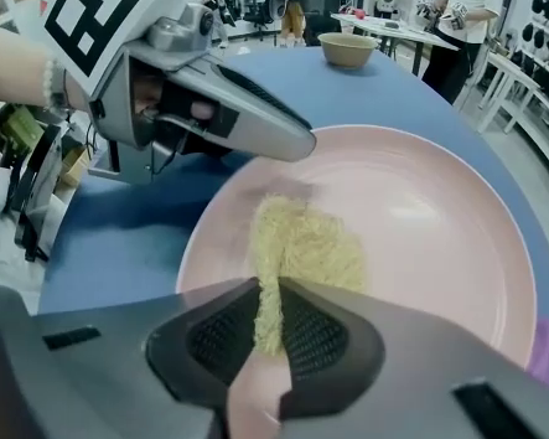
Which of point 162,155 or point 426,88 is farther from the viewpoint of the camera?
point 426,88

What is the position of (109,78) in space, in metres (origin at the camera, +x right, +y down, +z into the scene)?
(-0.092, -0.073, 0.063)

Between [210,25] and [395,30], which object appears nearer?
[210,25]

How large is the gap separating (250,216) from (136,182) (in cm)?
10.0

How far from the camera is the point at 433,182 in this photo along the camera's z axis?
0.14m

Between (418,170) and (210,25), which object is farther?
(418,170)

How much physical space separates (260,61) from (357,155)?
1.085 ft

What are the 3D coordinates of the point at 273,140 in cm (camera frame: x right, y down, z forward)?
(-0.1, -4.8, 10.8)

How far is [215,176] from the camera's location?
0.17m

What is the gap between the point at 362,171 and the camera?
0.15 metres

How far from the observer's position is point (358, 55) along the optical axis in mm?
232

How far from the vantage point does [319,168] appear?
0.503 ft

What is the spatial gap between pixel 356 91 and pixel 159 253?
1.076 feet

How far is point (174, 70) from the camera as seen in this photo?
70 mm

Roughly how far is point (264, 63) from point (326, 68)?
129 mm

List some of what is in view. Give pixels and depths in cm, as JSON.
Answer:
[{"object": "plate", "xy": [426, 223], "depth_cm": 13.4}, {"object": "sponge", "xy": [296, 248], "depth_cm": 12.2}]

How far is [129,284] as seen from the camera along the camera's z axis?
13.4 centimetres

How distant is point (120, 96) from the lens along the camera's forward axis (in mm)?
70
